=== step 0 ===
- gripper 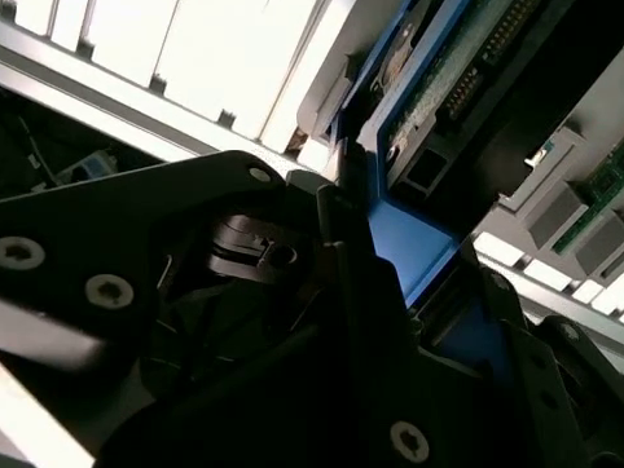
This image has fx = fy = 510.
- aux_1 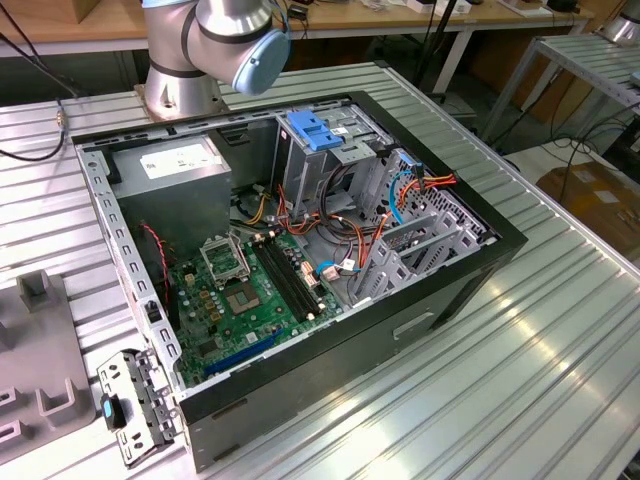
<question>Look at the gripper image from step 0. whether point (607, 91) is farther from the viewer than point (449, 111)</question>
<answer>yep</answer>
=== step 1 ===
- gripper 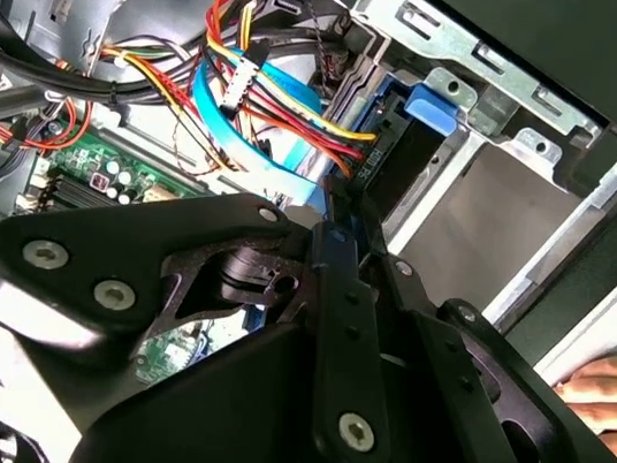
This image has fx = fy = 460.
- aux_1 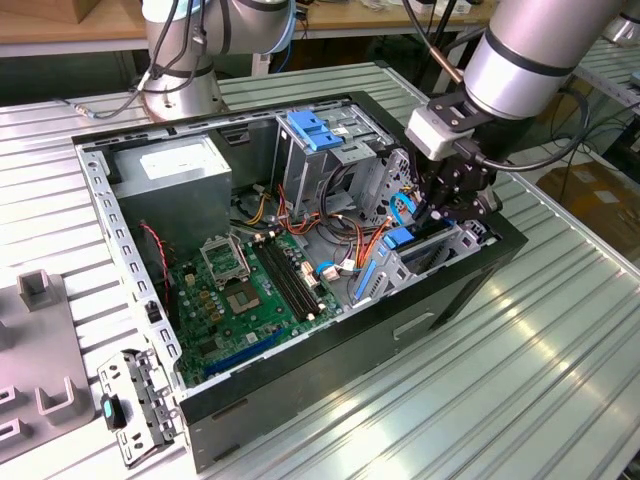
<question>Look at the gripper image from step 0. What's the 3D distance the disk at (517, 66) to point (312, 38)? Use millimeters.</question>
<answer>172</answer>
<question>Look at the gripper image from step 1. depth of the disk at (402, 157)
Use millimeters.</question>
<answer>155</answer>
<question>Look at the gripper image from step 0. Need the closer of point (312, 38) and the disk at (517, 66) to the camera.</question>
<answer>disk at (517, 66)</answer>
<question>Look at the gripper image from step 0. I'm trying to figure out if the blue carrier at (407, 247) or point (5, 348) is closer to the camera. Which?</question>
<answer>point (5, 348)</answer>
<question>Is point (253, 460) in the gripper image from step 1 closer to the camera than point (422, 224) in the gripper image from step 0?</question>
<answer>yep</answer>
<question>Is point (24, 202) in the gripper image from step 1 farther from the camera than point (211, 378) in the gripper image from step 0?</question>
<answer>yep</answer>
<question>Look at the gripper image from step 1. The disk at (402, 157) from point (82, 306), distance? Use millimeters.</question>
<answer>116</answer>
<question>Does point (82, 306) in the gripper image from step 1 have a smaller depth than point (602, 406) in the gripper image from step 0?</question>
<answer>yep</answer>
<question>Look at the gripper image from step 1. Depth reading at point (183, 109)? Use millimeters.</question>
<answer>225</answer>
